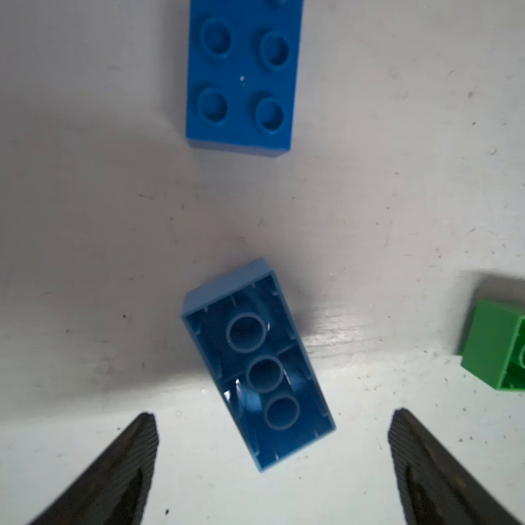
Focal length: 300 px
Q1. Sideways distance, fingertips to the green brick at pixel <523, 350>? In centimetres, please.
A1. right: 10.8

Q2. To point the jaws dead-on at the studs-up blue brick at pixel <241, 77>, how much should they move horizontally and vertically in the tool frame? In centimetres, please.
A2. left: 0.8, up: 9.3

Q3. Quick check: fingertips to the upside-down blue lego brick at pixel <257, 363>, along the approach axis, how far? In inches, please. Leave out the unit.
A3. 0.7

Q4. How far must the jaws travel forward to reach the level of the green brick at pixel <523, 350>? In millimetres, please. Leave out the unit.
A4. 32

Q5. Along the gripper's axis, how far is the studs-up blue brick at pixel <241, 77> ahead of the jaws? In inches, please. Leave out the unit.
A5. 1.5

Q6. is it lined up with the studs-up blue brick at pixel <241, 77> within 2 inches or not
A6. no

